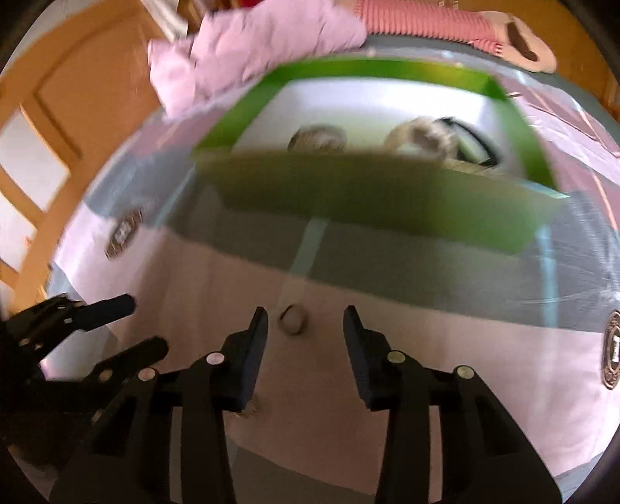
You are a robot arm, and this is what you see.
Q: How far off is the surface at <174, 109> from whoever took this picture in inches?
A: The depth is 16.1 inches.
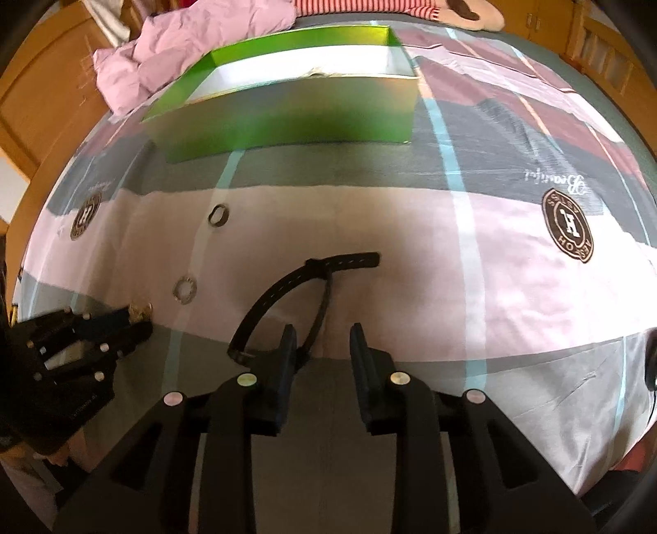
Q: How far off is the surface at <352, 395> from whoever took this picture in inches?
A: The depth is 5.3 inches.
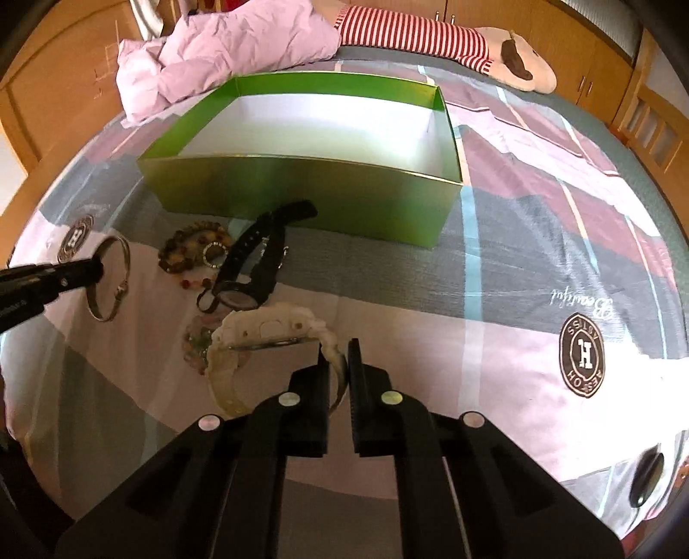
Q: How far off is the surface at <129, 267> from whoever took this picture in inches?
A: The depth is 7.9 inches.
